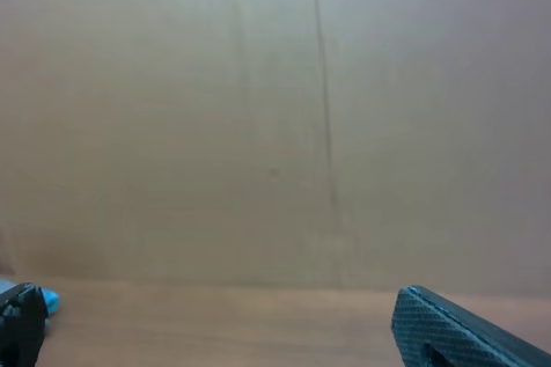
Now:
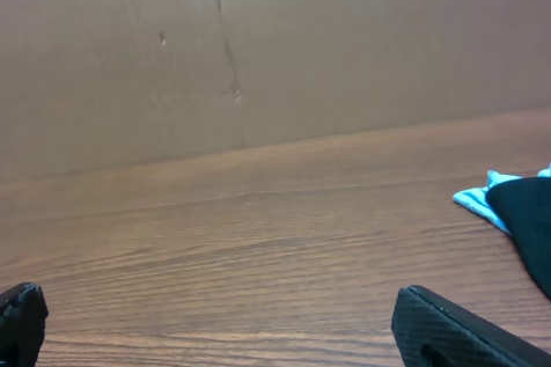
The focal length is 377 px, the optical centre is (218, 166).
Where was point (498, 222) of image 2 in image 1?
out of view
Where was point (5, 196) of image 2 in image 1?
[108, 294]
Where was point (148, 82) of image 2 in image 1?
[254, 213]
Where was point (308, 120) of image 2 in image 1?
[411, 272]
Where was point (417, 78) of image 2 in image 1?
[537, 247]
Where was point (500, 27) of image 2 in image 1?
out of view
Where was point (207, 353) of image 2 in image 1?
out of view
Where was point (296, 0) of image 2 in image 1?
[405, 159]
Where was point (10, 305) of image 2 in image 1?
on the gripper
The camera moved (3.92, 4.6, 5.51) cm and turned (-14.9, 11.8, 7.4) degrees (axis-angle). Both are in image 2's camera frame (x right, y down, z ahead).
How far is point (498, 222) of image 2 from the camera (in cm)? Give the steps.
Match in image 1: out of view, so can't triangulate
Estimated depth ≈ 34.9 cm
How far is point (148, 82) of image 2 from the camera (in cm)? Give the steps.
Match in image 1: (254, 213)
Lens distortion: small
Corrected for the turn = (254, 213) rotated by (14.9, -11.8, -7.4) degrees = (175, 114)
Disparity in y = 114 - 82 = 32 px
Pixels from centre = 114 - 166 = -52 px
Depth = (focal length · move down - pixels from centre · move ahead) / disparity = (377 · 4.6 - (-52) · 5.51) / 32 = (1734.2 - (-286.52)) / 32 = 2020.72 / 32 = 63.1 cm
